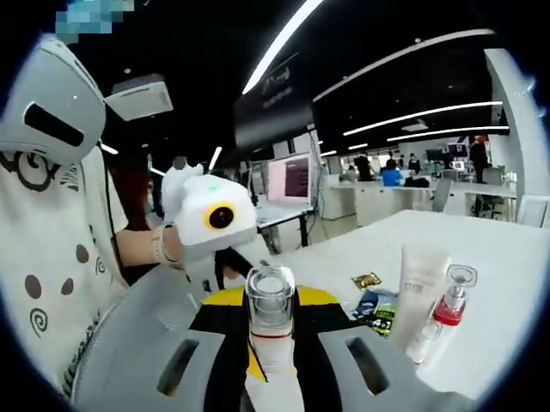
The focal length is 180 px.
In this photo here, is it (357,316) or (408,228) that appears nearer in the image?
(357,316)

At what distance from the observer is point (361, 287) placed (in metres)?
0.360

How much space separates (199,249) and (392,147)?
5.517m

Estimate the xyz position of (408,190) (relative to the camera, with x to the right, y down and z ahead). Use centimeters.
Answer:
(198.6, -23.5, 209.1)

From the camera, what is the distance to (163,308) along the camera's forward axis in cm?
20.1

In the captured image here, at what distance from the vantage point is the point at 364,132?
14.104 ft

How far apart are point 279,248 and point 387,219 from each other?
1543 millimetres

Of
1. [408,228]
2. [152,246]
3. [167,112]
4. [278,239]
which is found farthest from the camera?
[167,112]

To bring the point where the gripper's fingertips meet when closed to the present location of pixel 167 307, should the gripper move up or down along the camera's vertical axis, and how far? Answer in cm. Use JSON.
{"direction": "down", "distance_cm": 9.6}

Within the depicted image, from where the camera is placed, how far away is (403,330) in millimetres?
133

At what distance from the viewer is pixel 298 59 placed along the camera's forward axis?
1.768 ft

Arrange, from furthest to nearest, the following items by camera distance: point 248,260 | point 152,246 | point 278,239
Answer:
point 278,239 > point 152,246 > point 248,260

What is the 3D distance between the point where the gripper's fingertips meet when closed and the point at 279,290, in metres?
0.029

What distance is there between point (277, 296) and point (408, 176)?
3147 mm

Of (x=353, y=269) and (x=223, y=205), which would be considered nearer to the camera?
(x=223, y=205)

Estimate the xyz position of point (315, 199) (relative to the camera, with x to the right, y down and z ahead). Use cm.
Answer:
(18.8, -3.2, 76.0)

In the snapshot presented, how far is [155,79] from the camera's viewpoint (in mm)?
1584

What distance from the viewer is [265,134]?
2.642 feet

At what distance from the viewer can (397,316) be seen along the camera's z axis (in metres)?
0.148

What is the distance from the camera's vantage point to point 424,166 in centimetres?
340.4

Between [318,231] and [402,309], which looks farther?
[318,231]

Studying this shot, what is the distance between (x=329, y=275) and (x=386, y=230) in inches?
17.36

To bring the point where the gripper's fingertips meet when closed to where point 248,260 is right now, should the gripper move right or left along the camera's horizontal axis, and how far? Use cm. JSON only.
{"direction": "left", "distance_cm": 3.4}

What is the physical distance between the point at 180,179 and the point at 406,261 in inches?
9.50

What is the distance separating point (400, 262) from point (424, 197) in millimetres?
2430

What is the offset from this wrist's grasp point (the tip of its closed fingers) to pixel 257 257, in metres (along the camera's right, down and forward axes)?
(-0.026, -0.005, 0.049)

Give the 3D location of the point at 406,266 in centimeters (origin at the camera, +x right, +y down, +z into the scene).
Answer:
(14.2, 6.3, 14.6)
